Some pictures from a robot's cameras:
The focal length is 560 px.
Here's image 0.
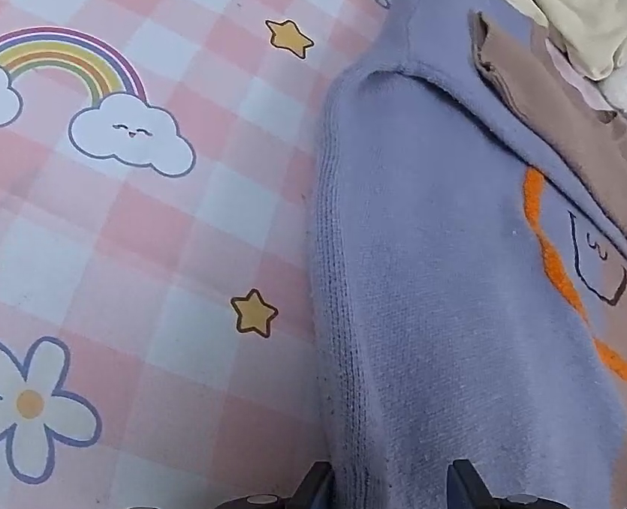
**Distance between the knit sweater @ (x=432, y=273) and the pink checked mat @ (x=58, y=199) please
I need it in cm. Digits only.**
13.3

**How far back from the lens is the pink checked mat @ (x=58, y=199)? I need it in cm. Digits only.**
15.6

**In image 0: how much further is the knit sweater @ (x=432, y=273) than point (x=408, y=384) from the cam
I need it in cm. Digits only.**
3.3

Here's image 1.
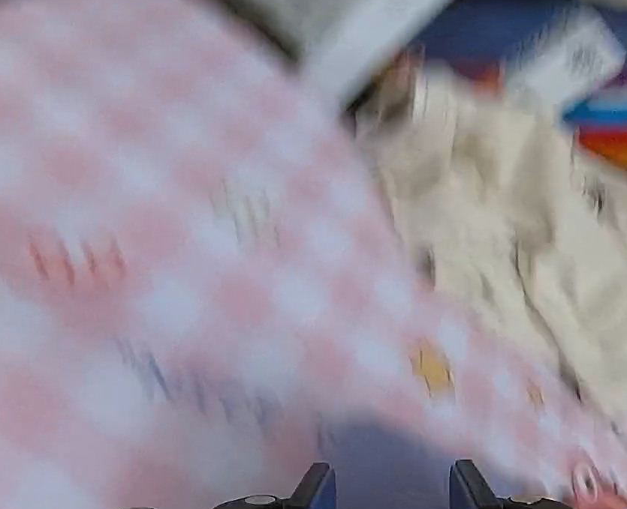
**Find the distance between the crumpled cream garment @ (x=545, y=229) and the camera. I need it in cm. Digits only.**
37.3

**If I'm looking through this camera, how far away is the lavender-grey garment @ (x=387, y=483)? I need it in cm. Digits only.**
24.4

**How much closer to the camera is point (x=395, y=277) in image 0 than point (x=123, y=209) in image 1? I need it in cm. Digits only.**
5.0

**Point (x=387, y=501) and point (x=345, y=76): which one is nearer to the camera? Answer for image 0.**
point (x=387, y=501)

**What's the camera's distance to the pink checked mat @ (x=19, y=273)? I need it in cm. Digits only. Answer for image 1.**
19.6

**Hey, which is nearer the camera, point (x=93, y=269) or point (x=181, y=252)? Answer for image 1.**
point (x=93, y=269)

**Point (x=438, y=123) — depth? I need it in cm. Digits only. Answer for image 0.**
26.5

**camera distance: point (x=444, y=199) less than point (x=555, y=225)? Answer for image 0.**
yep

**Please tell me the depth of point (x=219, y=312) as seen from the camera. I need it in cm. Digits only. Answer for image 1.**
24.5

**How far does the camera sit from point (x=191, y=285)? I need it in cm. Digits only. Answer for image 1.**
24.4

